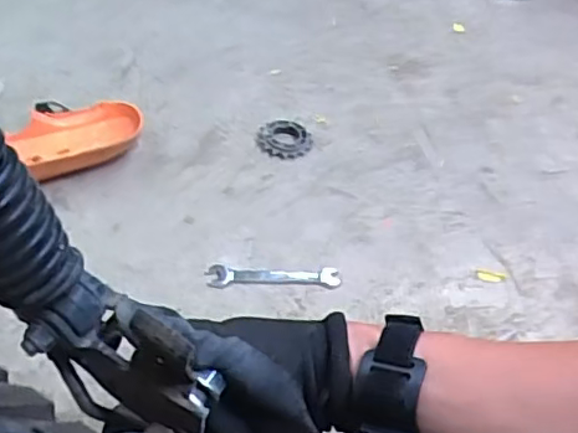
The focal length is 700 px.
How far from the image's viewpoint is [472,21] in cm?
112.1

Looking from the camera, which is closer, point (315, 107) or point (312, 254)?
point (312, 254)

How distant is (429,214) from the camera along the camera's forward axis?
2.602ft

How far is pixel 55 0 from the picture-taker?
3.617 ft

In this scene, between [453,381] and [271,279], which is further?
[271,279]

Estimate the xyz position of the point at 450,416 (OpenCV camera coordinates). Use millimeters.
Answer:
(84, 104, 359)

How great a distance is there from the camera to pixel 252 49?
1.020m

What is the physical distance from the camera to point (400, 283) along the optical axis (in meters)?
0.710

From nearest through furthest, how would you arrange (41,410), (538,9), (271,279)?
(41,410) → (271,279) → (538,9)

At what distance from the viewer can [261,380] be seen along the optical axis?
375mm

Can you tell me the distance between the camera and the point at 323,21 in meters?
1.105

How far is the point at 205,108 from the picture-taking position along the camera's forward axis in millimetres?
903

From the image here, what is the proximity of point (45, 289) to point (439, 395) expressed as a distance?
20.3 centimetres

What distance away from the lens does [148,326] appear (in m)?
0.322

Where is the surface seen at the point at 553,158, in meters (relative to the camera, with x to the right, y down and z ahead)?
(0.334, -0.074, 0.877)

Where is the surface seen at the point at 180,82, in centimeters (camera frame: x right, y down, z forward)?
(-14.2, -17.6, 93.2)

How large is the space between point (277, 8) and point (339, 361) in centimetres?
82.9

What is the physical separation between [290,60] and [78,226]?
0.417 meters

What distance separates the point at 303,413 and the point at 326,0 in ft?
2.965

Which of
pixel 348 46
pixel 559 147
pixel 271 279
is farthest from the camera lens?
pixel 348 46

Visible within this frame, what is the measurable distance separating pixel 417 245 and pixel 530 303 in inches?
5.17

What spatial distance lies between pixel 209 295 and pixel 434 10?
0.688 m

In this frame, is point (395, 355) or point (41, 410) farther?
point (395, 355)
